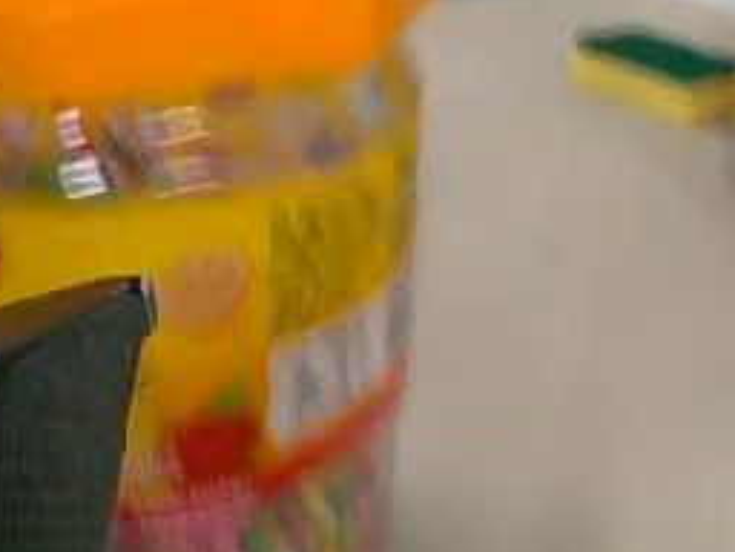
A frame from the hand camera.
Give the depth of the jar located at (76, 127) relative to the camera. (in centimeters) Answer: about 18.5 cm
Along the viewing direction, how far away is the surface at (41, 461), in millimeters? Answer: about 81 mm
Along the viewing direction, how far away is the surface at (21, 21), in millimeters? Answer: about 175 mm
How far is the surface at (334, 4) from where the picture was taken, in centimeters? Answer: about 19.6 cm
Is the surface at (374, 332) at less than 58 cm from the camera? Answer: yep
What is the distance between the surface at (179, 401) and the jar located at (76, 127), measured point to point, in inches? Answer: about 2.3 in
